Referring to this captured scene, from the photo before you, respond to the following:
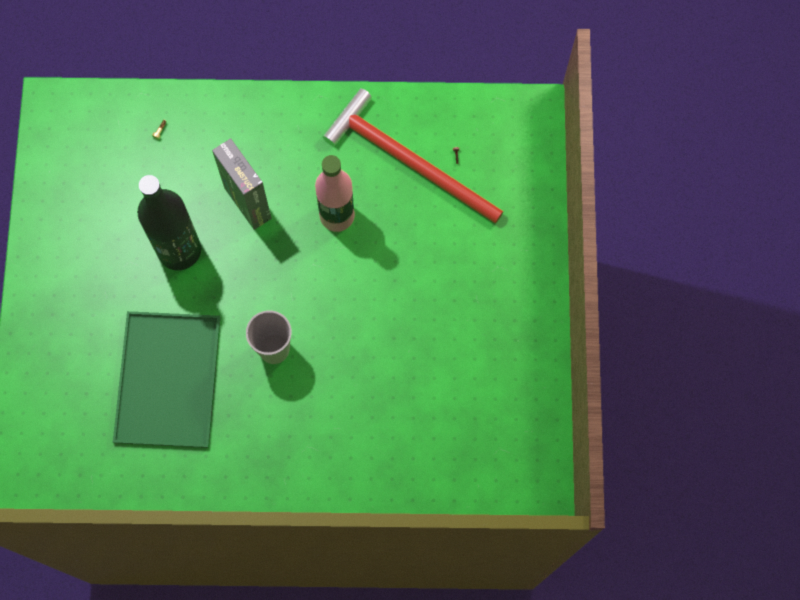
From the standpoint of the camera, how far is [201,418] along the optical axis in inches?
88.90

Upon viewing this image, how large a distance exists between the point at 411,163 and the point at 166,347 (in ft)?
1.705

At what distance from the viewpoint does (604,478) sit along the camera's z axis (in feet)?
10.324

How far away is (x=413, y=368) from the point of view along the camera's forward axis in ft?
7.503

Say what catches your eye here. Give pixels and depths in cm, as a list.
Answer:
- tray (167, 379): 227.6 cm
- hammer (405, 155): 236.8 cm

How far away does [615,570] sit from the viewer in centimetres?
308.8

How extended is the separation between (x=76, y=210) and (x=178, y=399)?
38.2cm

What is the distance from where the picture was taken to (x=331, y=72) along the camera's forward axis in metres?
3.432

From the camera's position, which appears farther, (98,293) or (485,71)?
(485,71)

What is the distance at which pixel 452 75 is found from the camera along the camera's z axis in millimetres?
3432

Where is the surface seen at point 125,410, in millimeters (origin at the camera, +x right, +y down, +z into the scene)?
(-450, 181, 2261)

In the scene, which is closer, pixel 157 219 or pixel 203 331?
pixel 157 219

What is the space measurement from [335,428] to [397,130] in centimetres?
53.8

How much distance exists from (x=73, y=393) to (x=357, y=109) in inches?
26.85

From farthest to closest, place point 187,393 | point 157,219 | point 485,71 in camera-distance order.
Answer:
1. point 485,71
2. point 187,393
3. point 157,219

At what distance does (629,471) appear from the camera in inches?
124.08

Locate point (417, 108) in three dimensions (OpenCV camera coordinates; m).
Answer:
(0.031, -0.336, 2.420)

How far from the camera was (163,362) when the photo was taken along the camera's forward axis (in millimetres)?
2285
